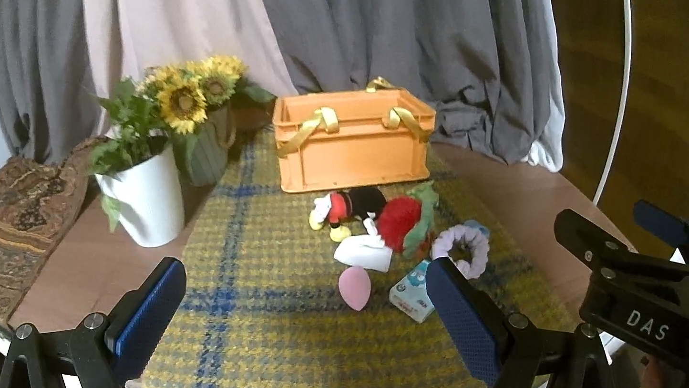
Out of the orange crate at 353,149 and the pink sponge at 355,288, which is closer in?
the pink sponge
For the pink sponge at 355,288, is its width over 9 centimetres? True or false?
false
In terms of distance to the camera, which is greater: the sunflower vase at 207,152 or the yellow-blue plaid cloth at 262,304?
the sunflower vase
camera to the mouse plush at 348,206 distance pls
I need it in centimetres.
approximately 40.7 centimetres
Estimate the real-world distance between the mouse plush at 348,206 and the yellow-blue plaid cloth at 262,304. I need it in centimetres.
approximately 17.6 centimetres
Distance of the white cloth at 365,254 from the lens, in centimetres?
approximately 37.9 centimetres
